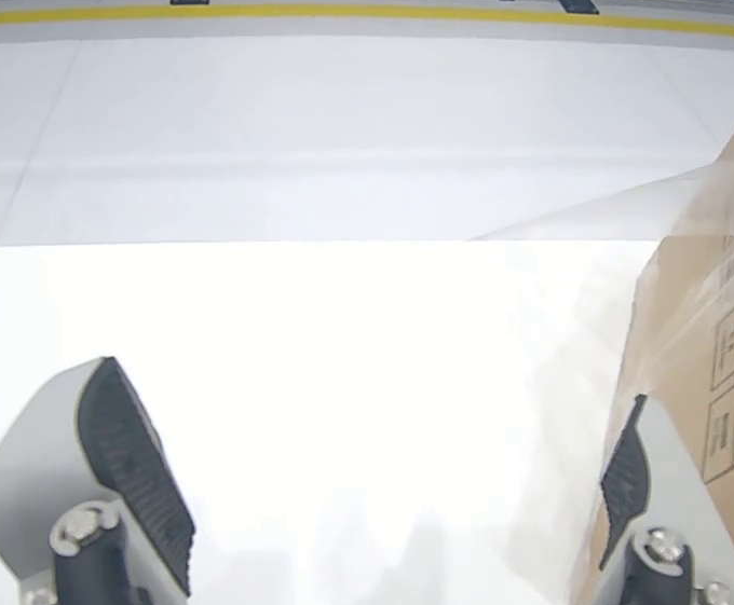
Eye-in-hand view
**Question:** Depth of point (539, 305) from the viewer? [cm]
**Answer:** Point (539, 305) sits about 33.1 cm away.

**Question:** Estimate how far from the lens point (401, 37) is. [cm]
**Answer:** 189.7 cm from the camera.

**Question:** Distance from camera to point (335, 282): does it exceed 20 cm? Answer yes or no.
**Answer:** Yes

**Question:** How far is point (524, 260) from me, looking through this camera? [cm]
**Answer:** That's 35.5 cm.

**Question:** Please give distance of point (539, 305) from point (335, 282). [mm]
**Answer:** It comes to 131 mm.

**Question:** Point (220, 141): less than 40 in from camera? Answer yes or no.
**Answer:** No

